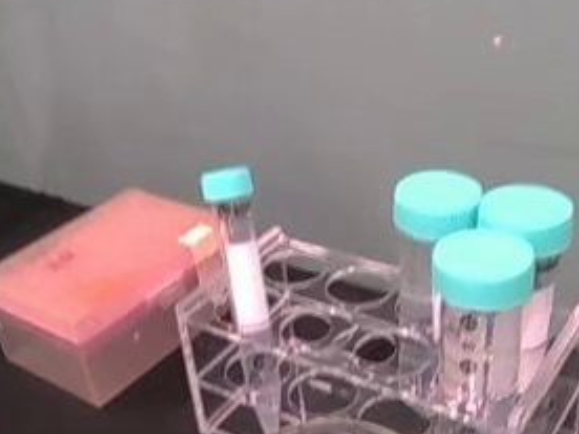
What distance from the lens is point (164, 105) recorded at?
92.5 centimetres

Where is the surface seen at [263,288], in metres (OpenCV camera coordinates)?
(-0.011, 0.031, 0.359)

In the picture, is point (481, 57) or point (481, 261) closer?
point (481, 261)

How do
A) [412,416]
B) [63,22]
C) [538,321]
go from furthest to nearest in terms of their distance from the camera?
[63,22] > [412,416] > [538,321]

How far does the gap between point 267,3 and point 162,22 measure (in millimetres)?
142

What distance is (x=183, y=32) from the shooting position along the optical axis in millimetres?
857

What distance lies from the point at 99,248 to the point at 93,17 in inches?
21.53

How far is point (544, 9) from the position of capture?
63.4cm

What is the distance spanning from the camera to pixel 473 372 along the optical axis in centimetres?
28.7

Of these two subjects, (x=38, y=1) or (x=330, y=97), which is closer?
(x=330, y=97)

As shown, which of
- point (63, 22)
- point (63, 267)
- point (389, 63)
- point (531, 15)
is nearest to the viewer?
point (63, 267)

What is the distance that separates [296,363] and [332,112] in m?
0.474

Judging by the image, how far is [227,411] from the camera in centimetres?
39.3

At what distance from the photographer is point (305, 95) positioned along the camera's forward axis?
0.804 meters

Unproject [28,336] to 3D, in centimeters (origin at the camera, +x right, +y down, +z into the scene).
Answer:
(-13.4, 6.2, 42.0)

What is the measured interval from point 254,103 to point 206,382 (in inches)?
20.15

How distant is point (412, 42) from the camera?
711mm

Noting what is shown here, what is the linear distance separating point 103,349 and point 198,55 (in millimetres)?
513

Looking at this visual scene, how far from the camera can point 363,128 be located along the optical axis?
781 millimetres

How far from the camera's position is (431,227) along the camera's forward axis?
0.309 m

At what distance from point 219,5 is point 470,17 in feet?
0.859

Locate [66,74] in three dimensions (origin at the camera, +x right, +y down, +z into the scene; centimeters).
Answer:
(-27.1, -17.2, 100.2)

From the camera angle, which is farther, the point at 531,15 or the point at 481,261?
the point at 531,15
